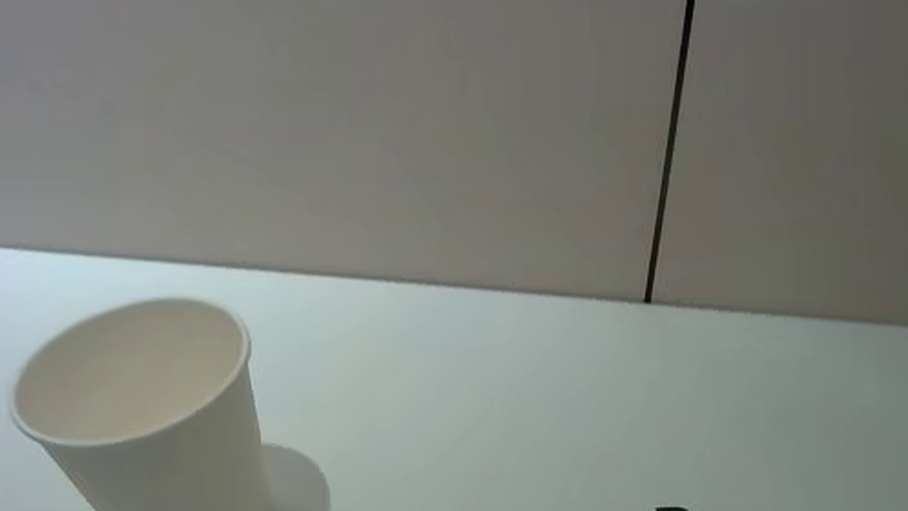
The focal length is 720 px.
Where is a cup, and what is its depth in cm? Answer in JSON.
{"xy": [139, 400], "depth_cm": 31.8}
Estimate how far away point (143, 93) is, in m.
0.45
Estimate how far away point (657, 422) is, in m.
0.39
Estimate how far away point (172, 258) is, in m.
0.53
